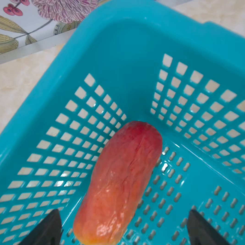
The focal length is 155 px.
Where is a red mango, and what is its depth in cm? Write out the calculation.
Position in the image: (119, 184)
Edge pixels: (92, 173), (142, 195)
Apparent size = √((142 - 92)² + (195 - 173)²) = 55 px
Real size ≈ 4.8 cm
Distance = focal length × real size / apparent size = 155 × 4.8 / 55 = 13.5 cm
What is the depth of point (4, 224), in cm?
11.7
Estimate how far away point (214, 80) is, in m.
0.087
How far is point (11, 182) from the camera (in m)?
0.099
